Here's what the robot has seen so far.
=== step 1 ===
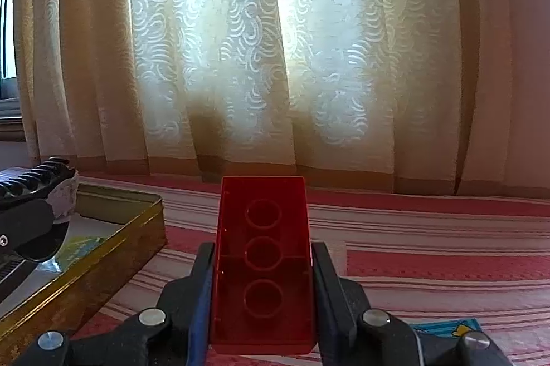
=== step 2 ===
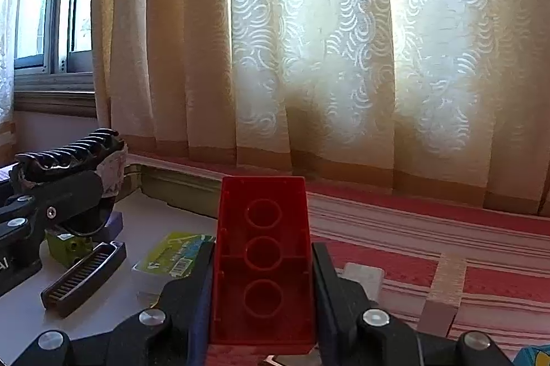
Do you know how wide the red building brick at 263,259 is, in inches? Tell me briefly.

Probably around 1.2 inches.

